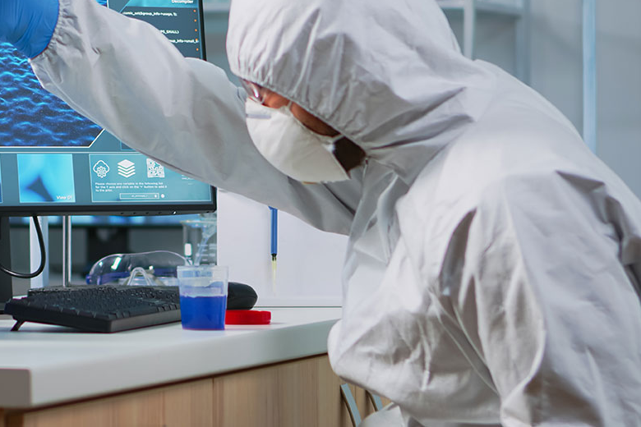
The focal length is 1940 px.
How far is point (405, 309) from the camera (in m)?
2.139
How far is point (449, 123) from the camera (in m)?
2.173
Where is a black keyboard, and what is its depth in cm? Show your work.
Position in the image: (98, 307)
Endpoints: (3, 309), (179, 306)
Size in pixels = sqrt((179 - 3)**2 + (309 - 306)**2) = 176 px
Real size ~ 21.2 cm
Depth = focal length * real size / size in pixels = 1940 * 21.2 / 176 = 233.7 cm
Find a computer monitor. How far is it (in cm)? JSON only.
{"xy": [8, 98], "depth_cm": 258.2}
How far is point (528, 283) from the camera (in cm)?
201.4
